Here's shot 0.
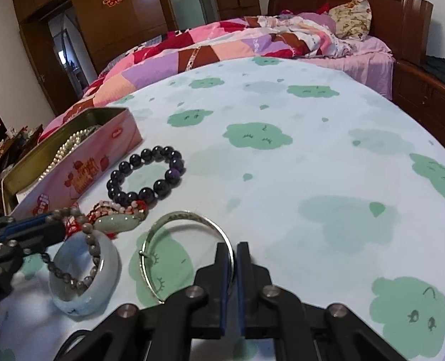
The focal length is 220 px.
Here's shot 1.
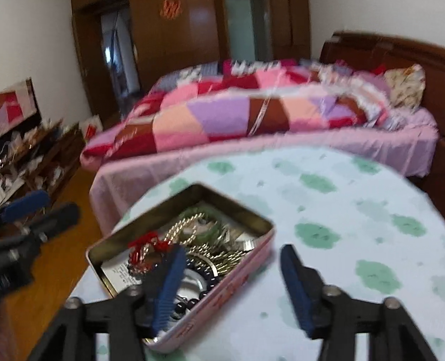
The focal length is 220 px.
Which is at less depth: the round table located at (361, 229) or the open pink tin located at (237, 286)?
the open pink tin
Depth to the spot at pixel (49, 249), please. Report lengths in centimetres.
104.2 cm
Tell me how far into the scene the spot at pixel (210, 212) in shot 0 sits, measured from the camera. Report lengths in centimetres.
15.4 cm
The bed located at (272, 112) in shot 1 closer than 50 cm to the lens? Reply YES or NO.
NO
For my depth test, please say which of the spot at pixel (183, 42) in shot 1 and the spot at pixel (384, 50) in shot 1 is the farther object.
the spot at pixel (183, 42) in shot 1
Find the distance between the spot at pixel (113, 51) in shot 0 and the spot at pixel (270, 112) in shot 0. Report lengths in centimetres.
332.2 cm
